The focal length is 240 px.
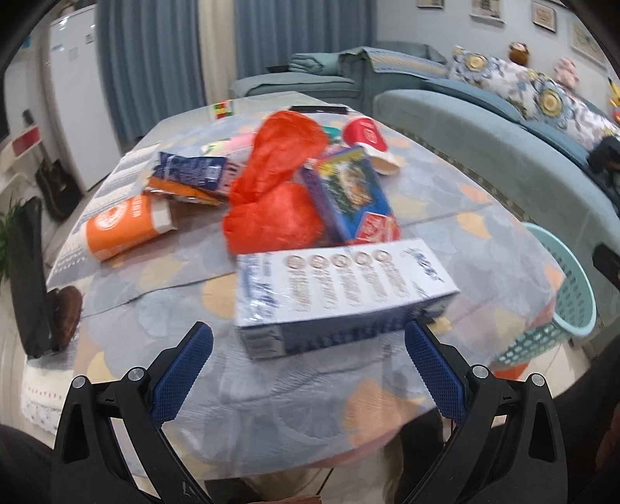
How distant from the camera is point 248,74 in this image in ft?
5.554

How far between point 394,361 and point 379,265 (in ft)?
0.205

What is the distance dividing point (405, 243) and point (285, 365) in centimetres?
11.5

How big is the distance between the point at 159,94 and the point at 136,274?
7.482 feet

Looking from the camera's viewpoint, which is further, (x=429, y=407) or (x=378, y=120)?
(x=378, y=120)

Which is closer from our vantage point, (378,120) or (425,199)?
(425,199)

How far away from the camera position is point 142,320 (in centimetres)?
15.6

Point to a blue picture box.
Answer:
[348, 198]

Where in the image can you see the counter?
(484,233)

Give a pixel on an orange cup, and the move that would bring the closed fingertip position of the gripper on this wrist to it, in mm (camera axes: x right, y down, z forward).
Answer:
(124, 227), offset (-185, -64, 53)

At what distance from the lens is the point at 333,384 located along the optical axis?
12.6 cm

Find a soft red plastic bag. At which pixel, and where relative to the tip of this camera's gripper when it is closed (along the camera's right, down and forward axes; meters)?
(279, 186), offset (-0.024, -0.090, 0.052)

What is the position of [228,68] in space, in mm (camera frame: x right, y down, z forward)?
(-746, -1715, 1578)

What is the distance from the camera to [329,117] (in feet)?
1.703

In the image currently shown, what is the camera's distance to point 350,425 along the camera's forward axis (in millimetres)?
110

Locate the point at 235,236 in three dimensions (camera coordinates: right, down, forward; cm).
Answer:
(-5.8, -1.6, 17.8)

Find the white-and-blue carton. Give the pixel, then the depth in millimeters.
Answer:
[341, 299], 126 millimeters

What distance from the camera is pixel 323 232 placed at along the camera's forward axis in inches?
6.80

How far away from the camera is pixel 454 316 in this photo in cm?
15.5

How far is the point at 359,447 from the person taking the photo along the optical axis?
0.101 metres

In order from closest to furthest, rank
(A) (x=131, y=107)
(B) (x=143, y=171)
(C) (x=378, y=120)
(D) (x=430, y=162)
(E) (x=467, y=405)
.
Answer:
(E) (x=467, y=405), (D) (x=430, y=162), (B) (x=143, y=171), (C) (x=378, y=120), (A) (x=131, y=107)

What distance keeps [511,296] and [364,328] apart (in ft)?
0.523

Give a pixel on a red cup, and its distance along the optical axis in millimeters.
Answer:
[366,136], 265 millimeters
